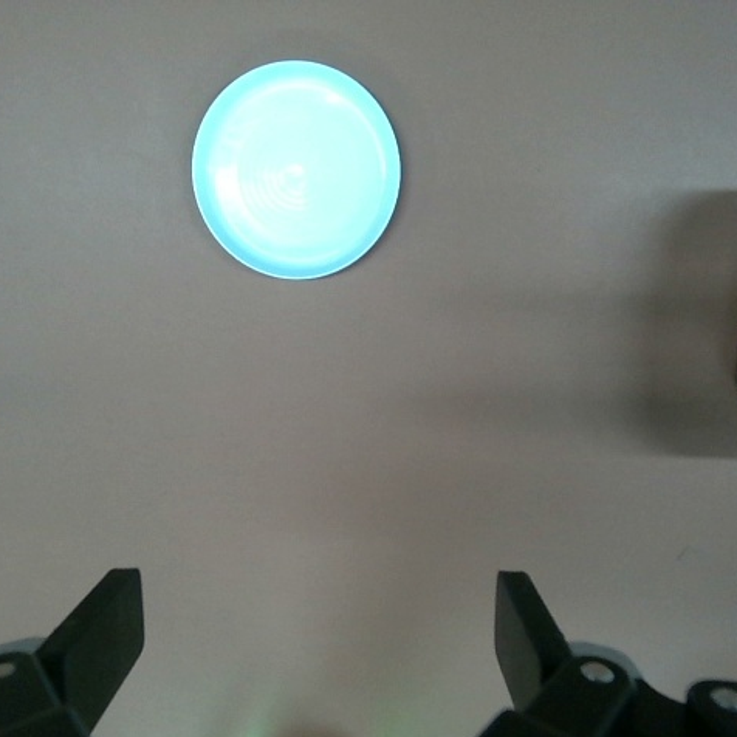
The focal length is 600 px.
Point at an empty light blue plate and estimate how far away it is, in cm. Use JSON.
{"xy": [298, 172], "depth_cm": 54.4}
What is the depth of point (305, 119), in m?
0.532
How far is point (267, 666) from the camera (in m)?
0.672
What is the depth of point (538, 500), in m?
0.617
